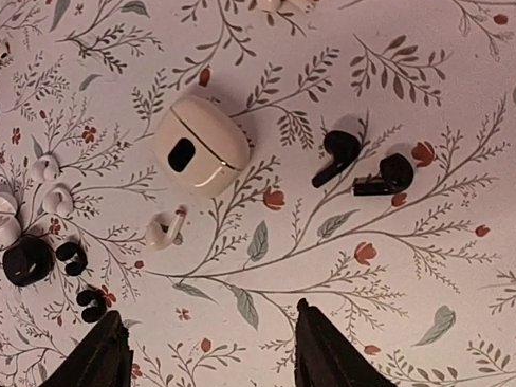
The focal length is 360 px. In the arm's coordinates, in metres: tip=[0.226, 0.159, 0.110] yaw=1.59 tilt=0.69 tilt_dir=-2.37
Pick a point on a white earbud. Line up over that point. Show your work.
White earbud: pixel (43, 169)
Spot straight below the gripper: (302, 246)
Error right in the picture ≈ -0.197 m
Error up in the picture ≈ 0.041 m
Picture right, in the arm's axes = (cos(yaw), sin(yaw)) = (cos(1.59), sin(1.59)) = (-0.019, 1.000)
Picture up, in the arm's axes = (-sin(yaw), cos(yaw)) = (-1.000, -0.019)
Move = error right * picture right + error up * picture up = -0.197 * (-0.019, 1.000) + 0.041 * (-1.000, -0.019) = (-0.037, -0.198) m
Goal = tip + move = (0.226, 0.159) + (-0.037, -0.198) = (0.189, -0.039) m
Length of the move = sqrt((-0.037)^2 + (-0.198)^2) = 0.201 m
Lined up to begin with (within 0.02 m)? 0.201 >= 0.02, so no
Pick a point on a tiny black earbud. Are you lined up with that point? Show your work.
Tiny black earbud: pixel (70, 250)
Spot straight below the gripper: (302, 246)
Error right in the picture ≈ -0.173 m
Error up in the picture ≈ -0.021 m
Picture right, in the arm's axes = (cos(yaw), sin(yaw)) = (cos(1.59), sin(1.59)) = (-0.019, 1.000)
Picture up, in the arm's axes = (-sin(yaw), cos(yaw)) = (-1.000, -0.019)
Move = error right * picture right + error up * picture up = -0.173 * (-0.019, 1.000) + (-0.021) * (-1.000, -0.019) = (0.024, -0.173) m
Goal = tip + move = (0.226, 0.159) + (0.024, -0.173) = (0.250, -0.014) m
Length of the move = sqrt(0.024^2 + (-0.173)^2) = 0.175 m
Lined up (within 0.02 m)? 0.175 >= 0.02, so no
